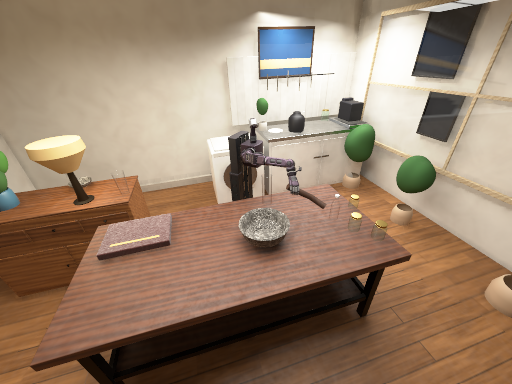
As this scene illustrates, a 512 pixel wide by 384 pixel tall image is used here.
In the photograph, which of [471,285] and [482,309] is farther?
[471,285]

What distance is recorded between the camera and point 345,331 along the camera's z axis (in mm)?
1784

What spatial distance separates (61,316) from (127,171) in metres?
2.825

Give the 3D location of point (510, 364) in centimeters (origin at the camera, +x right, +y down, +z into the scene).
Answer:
(178.2, 120.8, 156.3)

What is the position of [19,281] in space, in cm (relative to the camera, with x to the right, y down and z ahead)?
(-216.5, 81.9, 204.4)

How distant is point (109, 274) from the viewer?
54.82 inches

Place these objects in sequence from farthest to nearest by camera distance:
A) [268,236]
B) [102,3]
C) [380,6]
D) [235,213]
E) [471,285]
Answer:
[380,6]
[102,3]
[471,285]
[235,213]
[268,236]

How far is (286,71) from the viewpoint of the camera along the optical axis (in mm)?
3445

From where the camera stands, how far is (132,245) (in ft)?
5.021

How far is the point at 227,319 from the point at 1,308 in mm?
2159

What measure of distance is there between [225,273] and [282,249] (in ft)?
1.354

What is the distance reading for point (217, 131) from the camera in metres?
3.689

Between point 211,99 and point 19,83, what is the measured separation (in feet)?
7.605

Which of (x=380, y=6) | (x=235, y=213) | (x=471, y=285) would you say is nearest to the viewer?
(x=235, y=213)

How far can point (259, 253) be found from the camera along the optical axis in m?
1.499

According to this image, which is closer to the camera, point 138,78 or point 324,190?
point 324,190

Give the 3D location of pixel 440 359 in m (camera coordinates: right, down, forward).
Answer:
(1.324, 1.202, 1.602)

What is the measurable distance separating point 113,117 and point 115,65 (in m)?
0.678

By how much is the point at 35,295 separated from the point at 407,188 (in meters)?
4.042

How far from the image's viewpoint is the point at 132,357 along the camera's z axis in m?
1.488

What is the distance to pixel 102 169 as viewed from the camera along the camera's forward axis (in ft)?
11.421

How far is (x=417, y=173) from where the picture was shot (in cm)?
244.0

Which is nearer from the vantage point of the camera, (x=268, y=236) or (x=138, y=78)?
(x=268, y=236)
